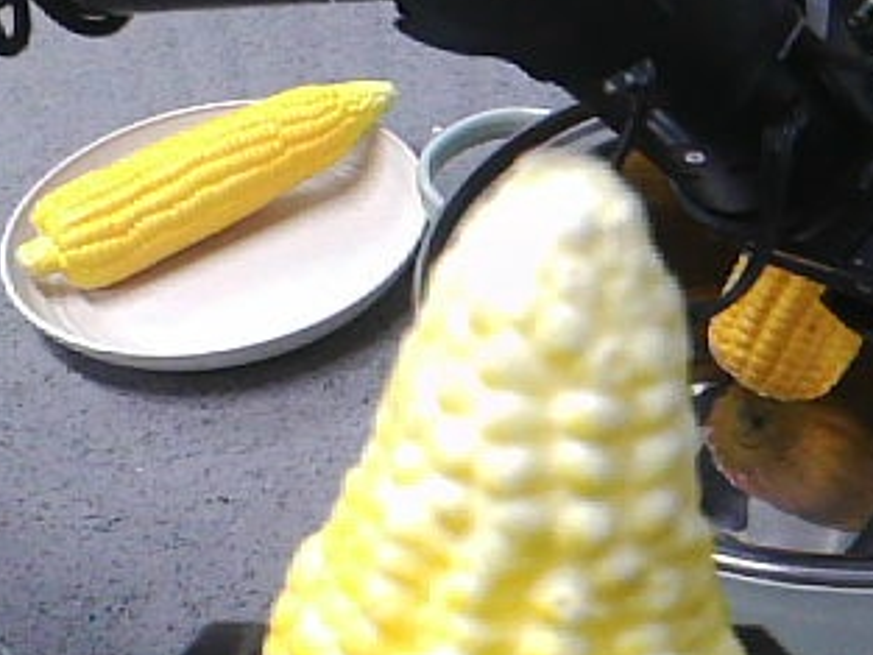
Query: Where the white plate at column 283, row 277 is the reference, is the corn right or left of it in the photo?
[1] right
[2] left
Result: 2
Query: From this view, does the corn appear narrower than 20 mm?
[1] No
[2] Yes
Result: 1
